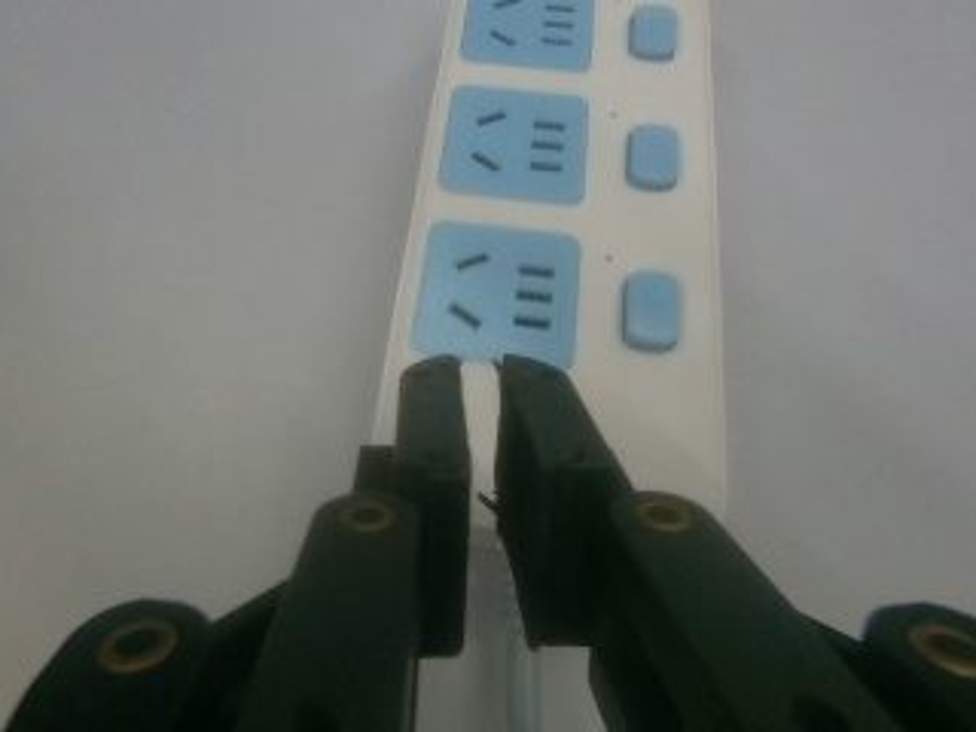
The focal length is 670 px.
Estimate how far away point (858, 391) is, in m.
0.17
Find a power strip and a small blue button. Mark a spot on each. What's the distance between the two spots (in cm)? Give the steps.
Power strip: at (562, 236), depth ≈ 15.2 cm
Small blue button: at (651, 288), depth ≈ 14.5 cm
Offset in the image plane ≈ 2.2 cm
Depth offset = 15.2 - 14.5 = 0.7 cm
Distance = √(offset in the image plane² + depth offset²) = √(2.2² + 0.7²) = 2.3 cm
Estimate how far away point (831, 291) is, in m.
0.18
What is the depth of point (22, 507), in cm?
15.8
